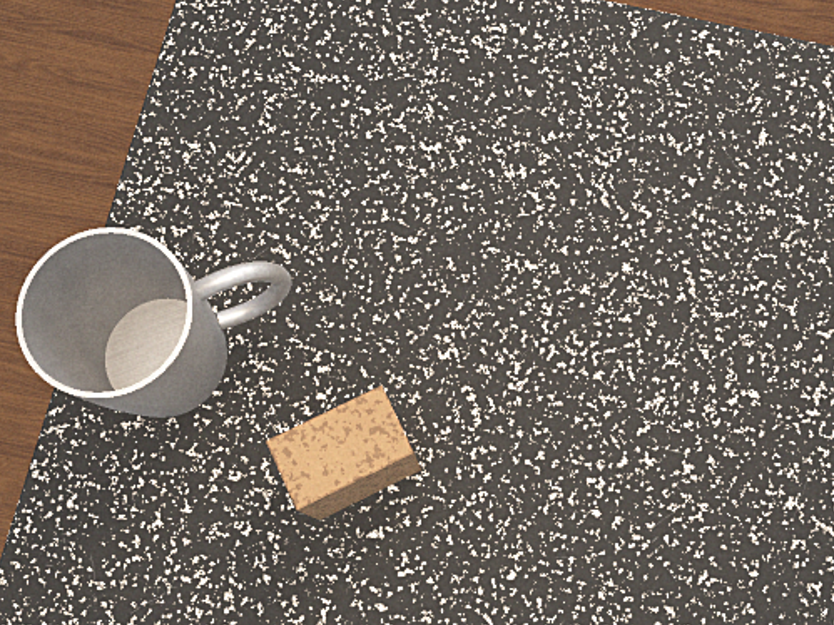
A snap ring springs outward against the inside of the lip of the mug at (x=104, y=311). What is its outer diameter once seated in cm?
8
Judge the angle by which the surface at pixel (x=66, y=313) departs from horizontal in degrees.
87
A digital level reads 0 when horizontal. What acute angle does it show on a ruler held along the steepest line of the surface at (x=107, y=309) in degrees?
85
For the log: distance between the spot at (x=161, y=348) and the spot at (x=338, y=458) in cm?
15
